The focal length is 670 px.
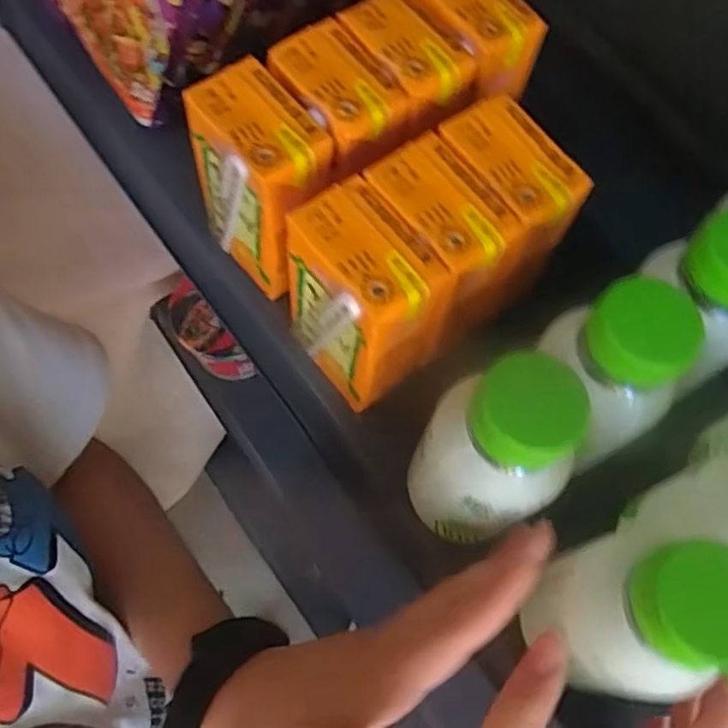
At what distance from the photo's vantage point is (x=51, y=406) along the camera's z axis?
1.195 feet

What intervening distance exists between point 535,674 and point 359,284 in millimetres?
167

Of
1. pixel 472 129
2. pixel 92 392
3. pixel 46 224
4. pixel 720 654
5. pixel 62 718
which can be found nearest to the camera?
pixel 720 654

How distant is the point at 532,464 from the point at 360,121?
17.7 centimetres

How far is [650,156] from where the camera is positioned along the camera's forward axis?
0.526 metres

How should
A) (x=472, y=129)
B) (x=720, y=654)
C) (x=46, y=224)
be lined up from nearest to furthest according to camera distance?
(x=720, y=654) → (x=472, y=129) → (x=46, y=224)

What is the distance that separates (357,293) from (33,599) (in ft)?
0.588

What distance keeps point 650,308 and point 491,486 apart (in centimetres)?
9.1

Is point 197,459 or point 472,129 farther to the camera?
point 197,459

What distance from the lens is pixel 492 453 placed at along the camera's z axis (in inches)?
9.32

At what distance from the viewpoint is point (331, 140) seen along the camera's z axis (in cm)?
31.0

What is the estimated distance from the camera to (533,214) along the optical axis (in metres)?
0.297

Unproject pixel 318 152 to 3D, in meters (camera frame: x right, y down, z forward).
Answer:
(-0.021, -0.097, 0.305)

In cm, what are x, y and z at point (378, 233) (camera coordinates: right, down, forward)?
(0.6, -5.5, 28.2)

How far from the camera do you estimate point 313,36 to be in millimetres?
327

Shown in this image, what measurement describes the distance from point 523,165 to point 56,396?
27.2 cm

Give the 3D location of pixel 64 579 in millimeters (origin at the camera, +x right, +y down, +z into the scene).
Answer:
(-128, 92, 285)

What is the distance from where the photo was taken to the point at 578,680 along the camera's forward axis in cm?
25.5

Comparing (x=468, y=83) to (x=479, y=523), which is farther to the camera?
(x=468, y=83)

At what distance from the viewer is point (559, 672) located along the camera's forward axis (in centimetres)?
25.2

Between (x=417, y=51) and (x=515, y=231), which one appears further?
(x=417, y=51)

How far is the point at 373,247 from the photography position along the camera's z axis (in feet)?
0.918

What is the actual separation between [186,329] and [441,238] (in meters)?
0.571
